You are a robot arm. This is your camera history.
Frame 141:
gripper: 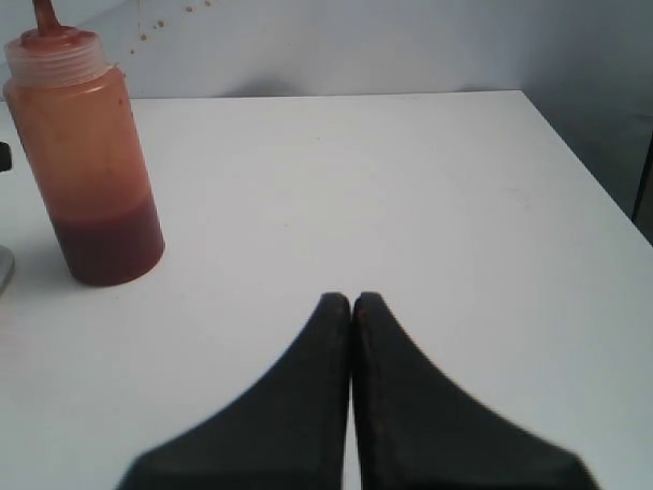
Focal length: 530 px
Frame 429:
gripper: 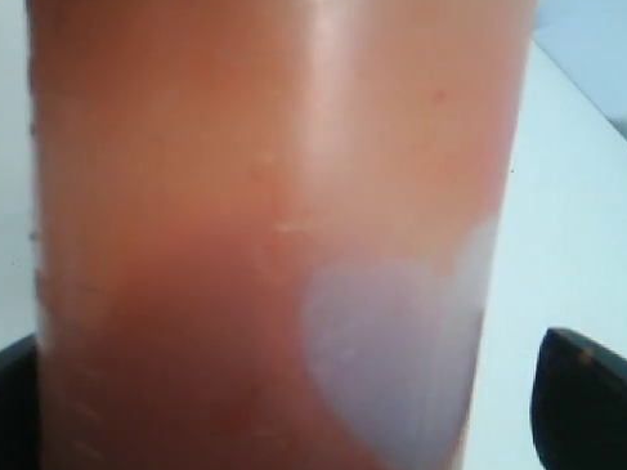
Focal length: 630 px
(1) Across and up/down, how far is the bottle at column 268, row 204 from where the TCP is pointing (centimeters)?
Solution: left: 0.4 cm and up: 5.2 cm
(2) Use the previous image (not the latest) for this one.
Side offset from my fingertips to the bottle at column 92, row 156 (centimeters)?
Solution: left: 16.5 cm
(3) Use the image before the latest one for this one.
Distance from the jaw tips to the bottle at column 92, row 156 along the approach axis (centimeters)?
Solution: ~24.7 cm
